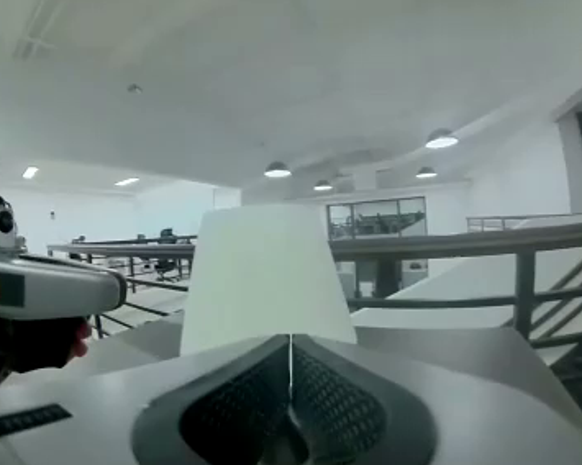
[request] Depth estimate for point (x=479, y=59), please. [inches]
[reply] 112.3 in, roughly.
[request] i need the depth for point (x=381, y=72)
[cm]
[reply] Maybe 353.1 cm.
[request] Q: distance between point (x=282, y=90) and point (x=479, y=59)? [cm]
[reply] The distance is about 336.6 cm.
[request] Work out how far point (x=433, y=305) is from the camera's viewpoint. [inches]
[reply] 31.3 in.
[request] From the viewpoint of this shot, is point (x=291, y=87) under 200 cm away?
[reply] no
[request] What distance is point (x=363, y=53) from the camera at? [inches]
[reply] Roughly 122.1 in from the viewpoint.
